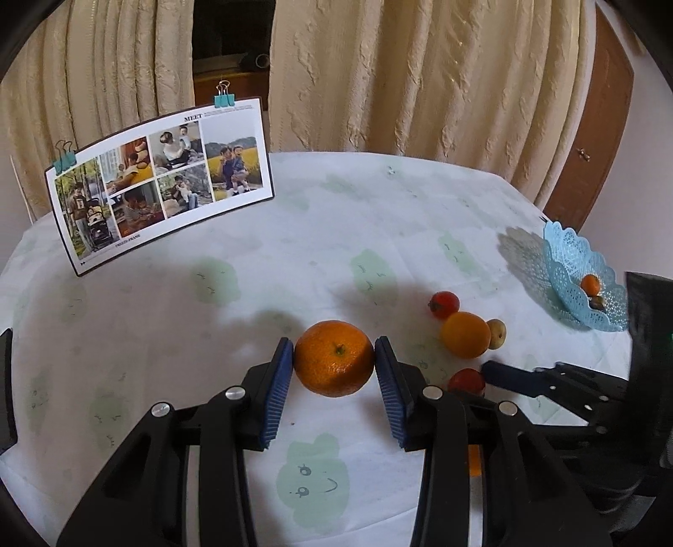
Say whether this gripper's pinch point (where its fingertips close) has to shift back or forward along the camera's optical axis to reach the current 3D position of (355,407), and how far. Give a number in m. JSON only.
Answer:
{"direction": "forward", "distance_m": 0.034}

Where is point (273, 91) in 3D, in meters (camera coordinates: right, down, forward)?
(-0.131, -0.402, 0.443)

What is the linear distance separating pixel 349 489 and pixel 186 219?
1.046 feet

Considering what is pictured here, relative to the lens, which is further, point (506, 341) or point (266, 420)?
point (506, 341)

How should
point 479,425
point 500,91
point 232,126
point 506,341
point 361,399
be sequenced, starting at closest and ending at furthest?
point 479,425
point 361,399
point 506,341
point 232,126
point 500,91

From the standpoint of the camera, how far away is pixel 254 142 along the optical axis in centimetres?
28.6

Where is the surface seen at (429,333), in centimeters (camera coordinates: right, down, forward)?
(8.4, 4.9, 21.4)

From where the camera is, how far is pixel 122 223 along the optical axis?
0.224 m

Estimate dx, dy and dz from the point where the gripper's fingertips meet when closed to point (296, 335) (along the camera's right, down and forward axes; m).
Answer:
(-0.029, 0.011, 0.069)

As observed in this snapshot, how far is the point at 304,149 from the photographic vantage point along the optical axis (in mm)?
626

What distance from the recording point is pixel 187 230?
277 mm

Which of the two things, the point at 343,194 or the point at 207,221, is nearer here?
the point at 207,221

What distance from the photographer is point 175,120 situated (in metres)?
0.215

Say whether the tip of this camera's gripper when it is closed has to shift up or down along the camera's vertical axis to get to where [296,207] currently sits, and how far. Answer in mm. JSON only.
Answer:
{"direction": "up", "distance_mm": 127}

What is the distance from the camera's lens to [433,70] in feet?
1.676

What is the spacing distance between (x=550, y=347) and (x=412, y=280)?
0.611ft

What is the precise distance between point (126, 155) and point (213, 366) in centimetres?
25.0

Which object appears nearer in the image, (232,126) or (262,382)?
(262,382)

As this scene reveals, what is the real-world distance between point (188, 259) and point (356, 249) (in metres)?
0.183

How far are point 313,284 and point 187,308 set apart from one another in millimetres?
119

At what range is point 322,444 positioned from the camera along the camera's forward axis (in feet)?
0.471

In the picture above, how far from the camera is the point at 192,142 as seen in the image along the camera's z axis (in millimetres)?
241

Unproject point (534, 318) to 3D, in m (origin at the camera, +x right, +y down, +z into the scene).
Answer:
(0.234, 0.047, 0.234)

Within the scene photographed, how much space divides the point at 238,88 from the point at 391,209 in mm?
517

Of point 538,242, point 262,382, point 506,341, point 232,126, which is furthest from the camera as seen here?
point 538,242

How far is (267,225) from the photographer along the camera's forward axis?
0.968 ft

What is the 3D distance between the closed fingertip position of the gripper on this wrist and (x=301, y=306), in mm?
95
